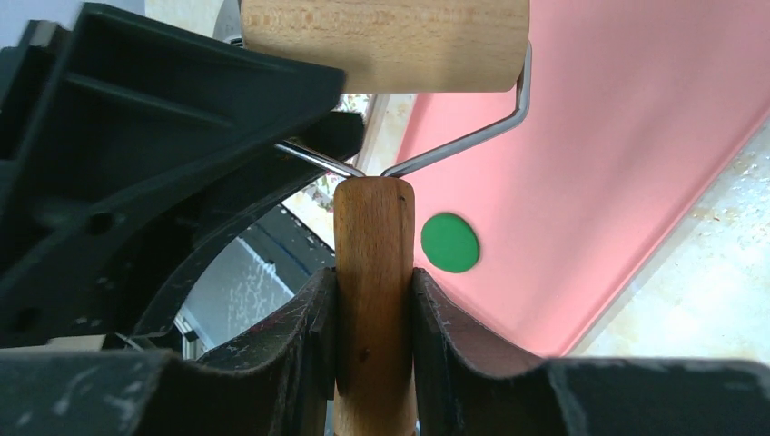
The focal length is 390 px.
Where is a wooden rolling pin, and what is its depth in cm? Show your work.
Pixel: (409, 45)
Edge pixels: (246, 46), (526, 46)
Span in pixels = 526 − 246 = 280 px
Physical span ≈ 8.8 cm
Distance = focal length × physical span / span in pixels = 390 × 8.8 / 280 = 12.3 cm
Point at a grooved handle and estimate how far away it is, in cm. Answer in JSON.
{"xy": [375, 403], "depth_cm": 11.9}
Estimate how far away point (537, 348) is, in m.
0.35
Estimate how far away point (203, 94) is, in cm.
11.9
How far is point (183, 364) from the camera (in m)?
0.03
